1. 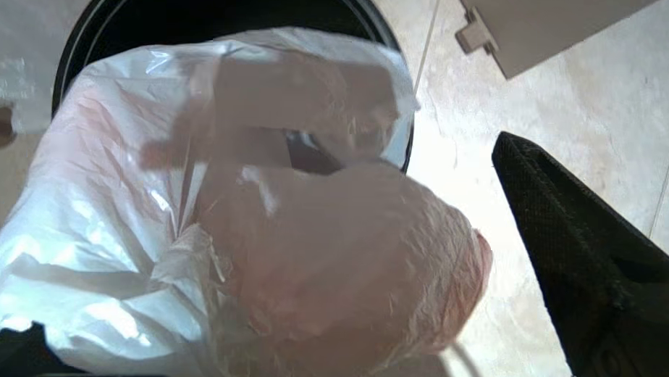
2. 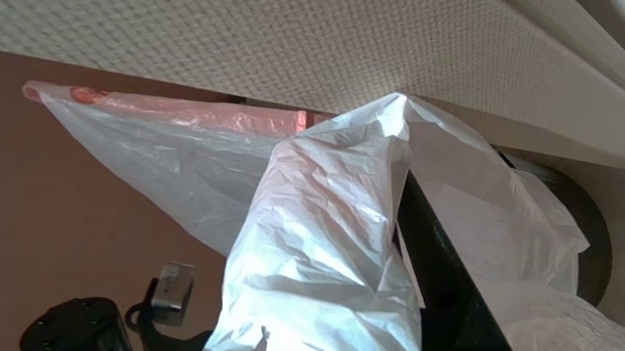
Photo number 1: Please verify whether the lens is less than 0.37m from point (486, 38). no
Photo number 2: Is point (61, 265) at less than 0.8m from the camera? yes
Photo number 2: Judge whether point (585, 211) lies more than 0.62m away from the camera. no
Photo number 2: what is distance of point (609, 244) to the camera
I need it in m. 0.482
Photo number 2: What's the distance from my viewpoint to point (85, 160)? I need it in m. 0.669
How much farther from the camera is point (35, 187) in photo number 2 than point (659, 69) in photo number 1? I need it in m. 0.098
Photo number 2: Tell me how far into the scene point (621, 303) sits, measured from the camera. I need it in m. 0.473
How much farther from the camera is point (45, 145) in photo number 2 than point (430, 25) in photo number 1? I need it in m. 0.086
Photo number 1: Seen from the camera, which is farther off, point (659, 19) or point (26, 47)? point (659, 19)
